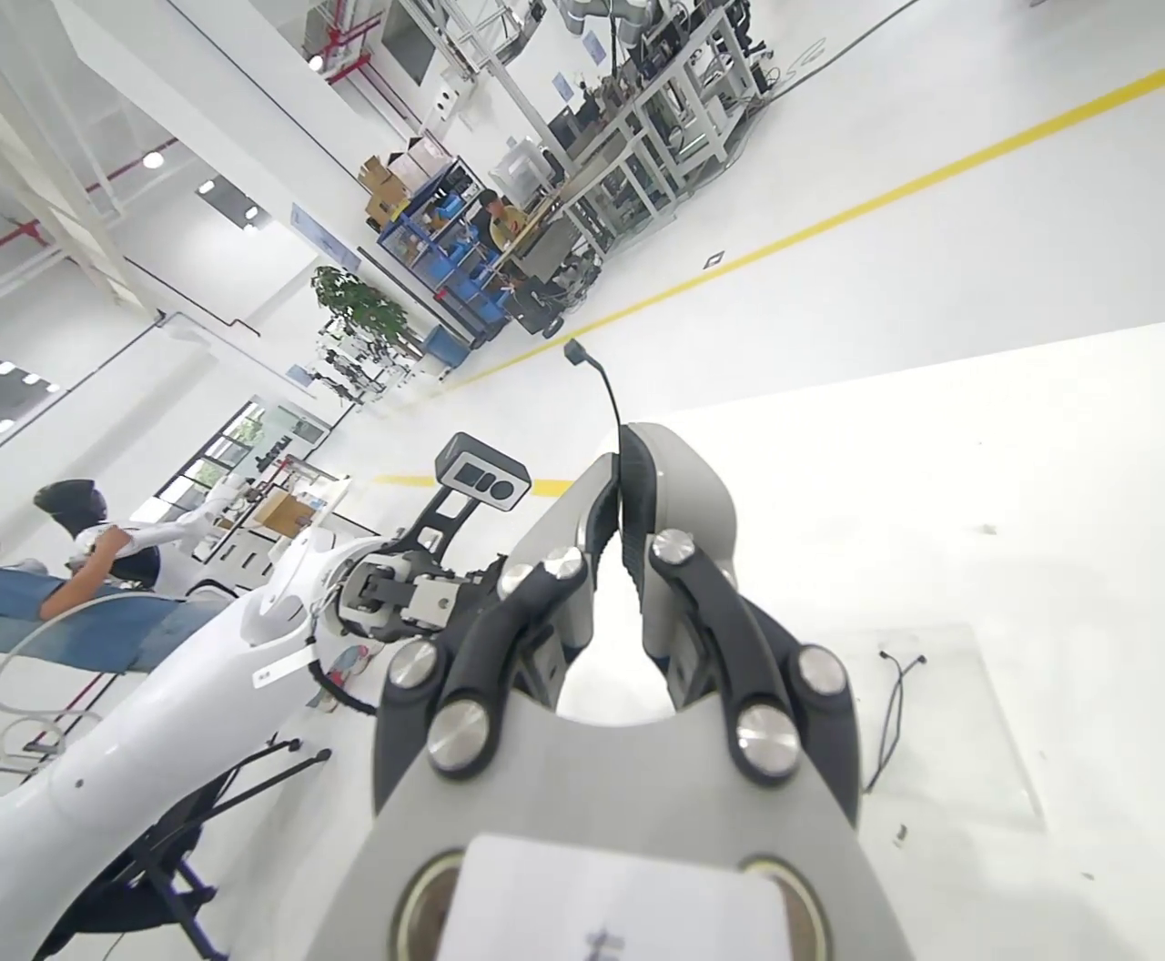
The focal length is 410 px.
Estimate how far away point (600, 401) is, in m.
2.34
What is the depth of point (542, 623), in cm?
7.6
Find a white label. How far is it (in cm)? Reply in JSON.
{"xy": [528, 899], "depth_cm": 4.5}
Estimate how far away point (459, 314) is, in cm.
505.6
